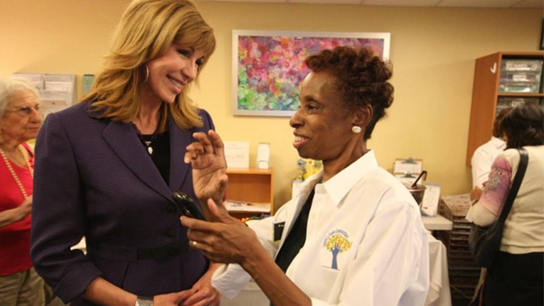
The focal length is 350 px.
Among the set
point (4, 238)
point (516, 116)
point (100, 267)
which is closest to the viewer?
point (100, 267)

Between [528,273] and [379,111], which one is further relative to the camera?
[528,273]

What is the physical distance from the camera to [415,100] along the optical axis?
3.45 meters

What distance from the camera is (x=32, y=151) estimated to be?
5.81 ft

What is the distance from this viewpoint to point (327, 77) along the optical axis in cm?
93

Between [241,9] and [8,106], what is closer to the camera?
[8,106]

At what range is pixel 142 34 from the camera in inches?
39.6

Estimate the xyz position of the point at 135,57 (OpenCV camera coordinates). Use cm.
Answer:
(-39, -28, 101)

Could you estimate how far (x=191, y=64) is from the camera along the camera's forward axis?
1.09 meters

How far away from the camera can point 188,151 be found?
895mm

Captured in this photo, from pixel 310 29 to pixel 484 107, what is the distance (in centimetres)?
175

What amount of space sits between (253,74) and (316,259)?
8.94 feet

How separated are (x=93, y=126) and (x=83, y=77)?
9.27 feet

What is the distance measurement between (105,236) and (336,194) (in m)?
0.67

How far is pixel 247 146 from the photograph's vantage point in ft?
11.0

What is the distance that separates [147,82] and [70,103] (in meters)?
2.82

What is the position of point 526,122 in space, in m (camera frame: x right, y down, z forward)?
(1.35, -0.16, 1.86)

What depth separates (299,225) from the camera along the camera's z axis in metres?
1.04

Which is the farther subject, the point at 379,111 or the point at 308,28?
the point at 308,28

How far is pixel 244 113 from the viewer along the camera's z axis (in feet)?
11.3

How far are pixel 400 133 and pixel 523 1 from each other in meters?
1.55

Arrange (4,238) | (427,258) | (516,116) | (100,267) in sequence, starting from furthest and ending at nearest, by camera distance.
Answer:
(516,116) → (4,238) → (100,267) → (427,258)

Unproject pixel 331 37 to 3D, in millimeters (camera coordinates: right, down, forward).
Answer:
(557, -1087, 3287)
